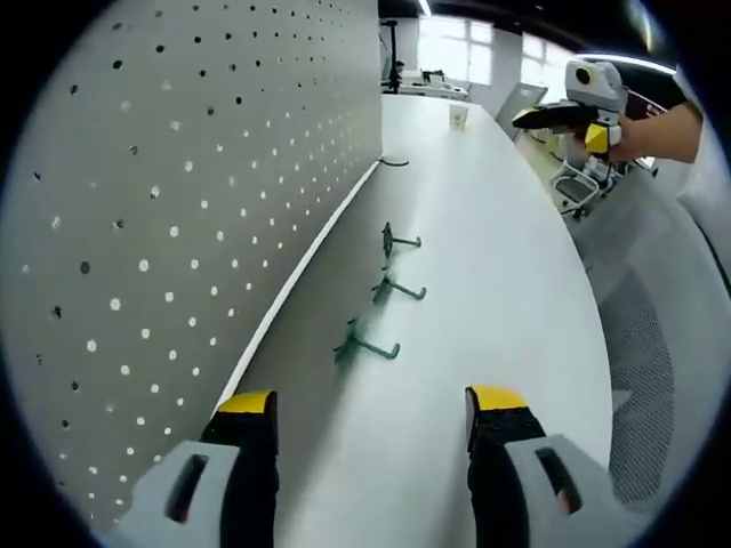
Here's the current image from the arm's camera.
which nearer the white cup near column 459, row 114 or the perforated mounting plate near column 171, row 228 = perforated mounting plate
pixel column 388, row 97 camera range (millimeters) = 1285
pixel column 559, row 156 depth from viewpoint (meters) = 3.044
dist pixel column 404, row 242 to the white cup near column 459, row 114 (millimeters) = 682
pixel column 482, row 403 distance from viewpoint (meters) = 0.086
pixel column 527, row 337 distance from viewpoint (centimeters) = 18.5
